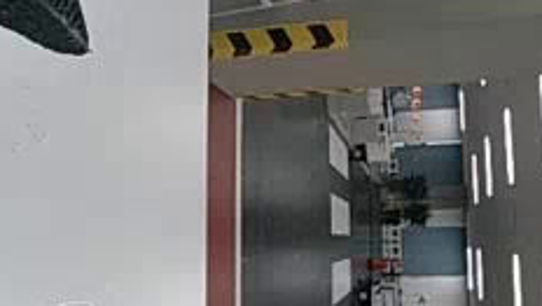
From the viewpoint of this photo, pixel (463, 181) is 904 cm away.
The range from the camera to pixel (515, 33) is 218 cm.
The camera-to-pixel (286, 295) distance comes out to 417 cm.
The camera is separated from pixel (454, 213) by 896 cm.
